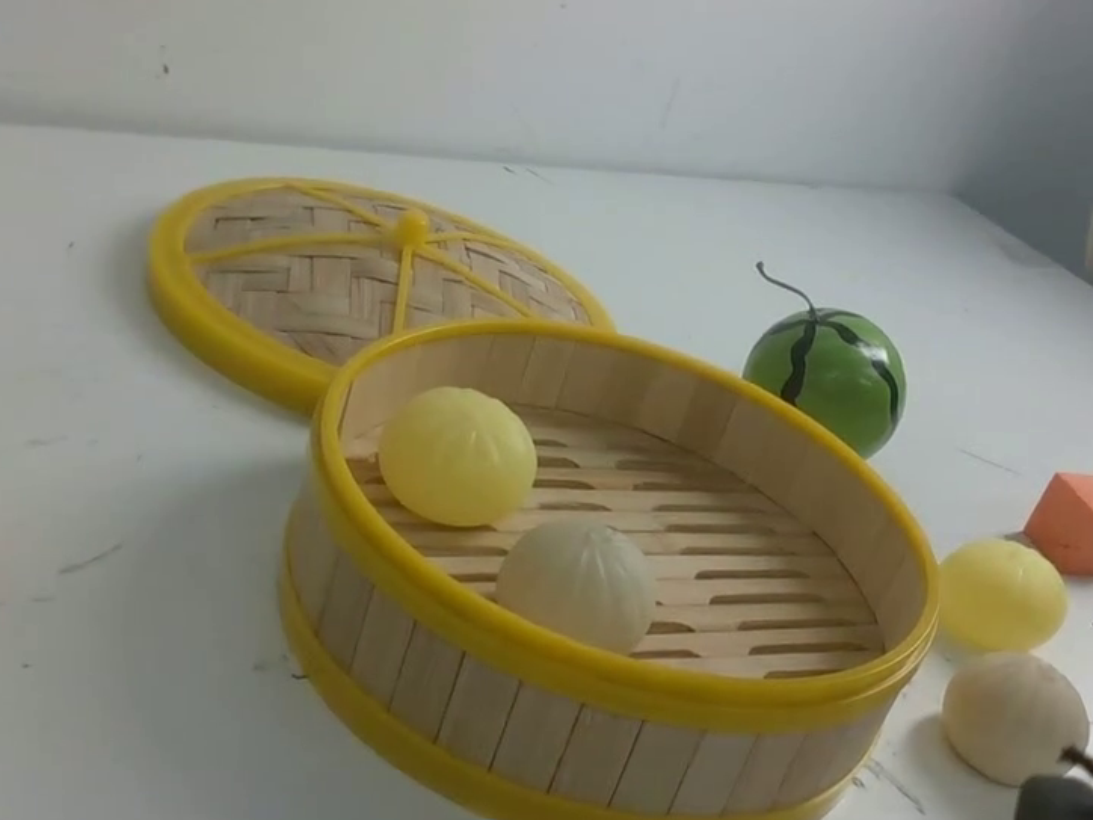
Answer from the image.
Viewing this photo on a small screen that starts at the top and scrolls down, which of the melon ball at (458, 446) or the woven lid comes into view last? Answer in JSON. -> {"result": "the melon ball"}
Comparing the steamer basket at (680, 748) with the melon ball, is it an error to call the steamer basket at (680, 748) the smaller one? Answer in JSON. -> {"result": "yes"}
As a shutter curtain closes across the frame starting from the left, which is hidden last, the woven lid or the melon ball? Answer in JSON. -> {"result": "the melon ball"}
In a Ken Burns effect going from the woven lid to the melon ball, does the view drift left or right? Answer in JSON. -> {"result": "right"}
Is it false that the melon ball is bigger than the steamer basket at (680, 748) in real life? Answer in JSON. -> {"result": "yes"}
